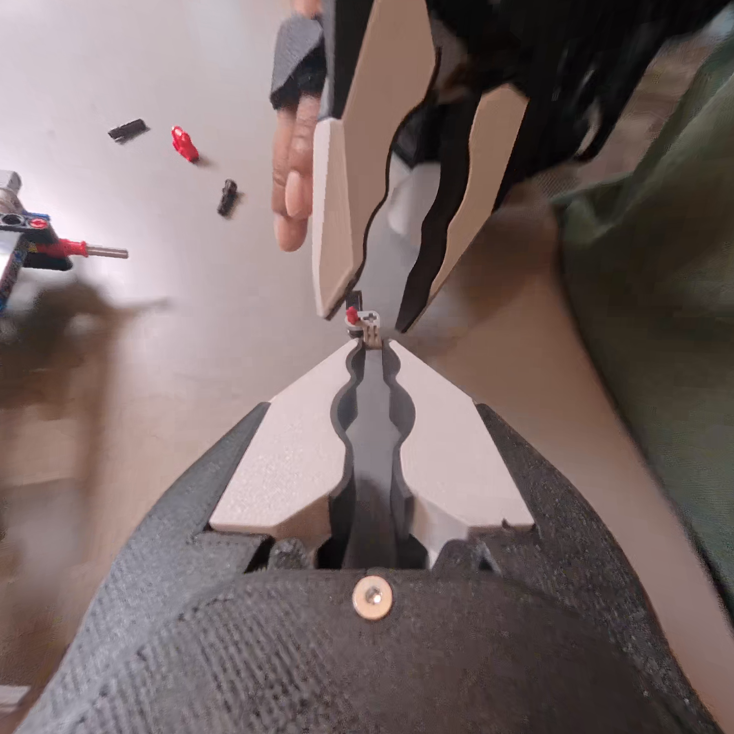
Operator: Please report the distance between the lens and the surface at (292,502). (Unit: cm)
Robot: I'd say 6.8 cm.
Operator: Between the surface at (564,496) and the surface at (158,384), which is at greater depth?
Robot: The more distant is the surface at (158,384).
Operator: How far off is the surface at (158,384) from the surface at (564,496) in cm?
Robot: Roughly 16.6 cm.
Operator: is the camera less than 7 cm away from the surface at (425,204)
Return a boolean.
Robot: false
Operator: Can you tell me whether the surface at (102,224) or the surface at (315,237) is closer to the camera?
Robot: The surface at (315,237) is nearer.
Operator: How much distance separates the camera from the surface at (184,56) in cm?
Robot: Close to 26.4 cm.
